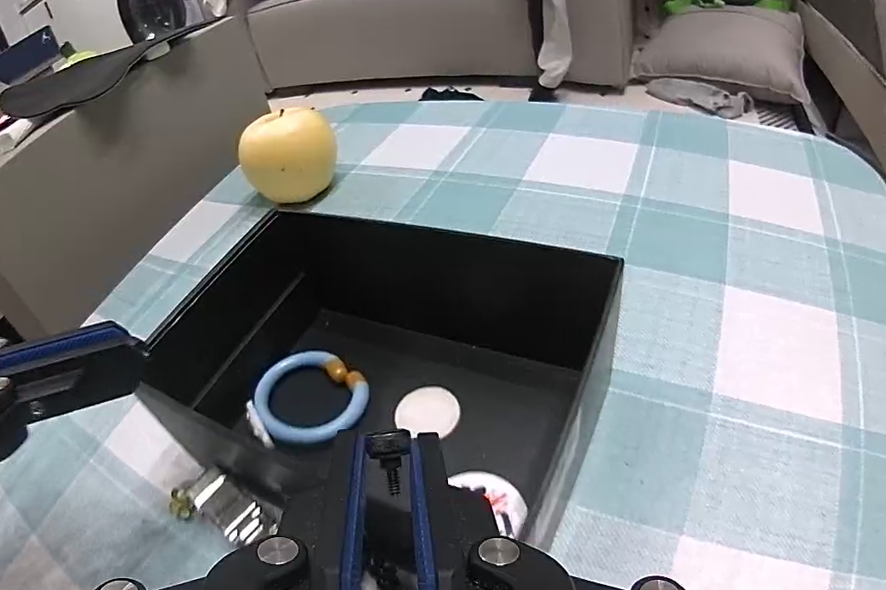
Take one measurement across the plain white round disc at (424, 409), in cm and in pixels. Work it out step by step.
Real size ≈ 2.9 cm
Opposite edges: (397, 406), (460, 414)
Size in pixels = √((460 − 397)² + (414 − 406)²) = 64 px
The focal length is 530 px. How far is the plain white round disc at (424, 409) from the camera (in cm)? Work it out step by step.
Distance = focal length × real size ÷ size in pixels = 530 × 2.9 ÷ 64 = 24.0 cm
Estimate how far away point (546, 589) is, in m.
0.069
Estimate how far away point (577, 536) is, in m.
0.181
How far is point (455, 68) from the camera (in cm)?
132.6
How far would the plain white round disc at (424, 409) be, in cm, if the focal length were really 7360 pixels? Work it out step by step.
Distance = focal length × real size ÷ size in pixels = 7360 × 2.9 ÷ 64 = 333.5 cm
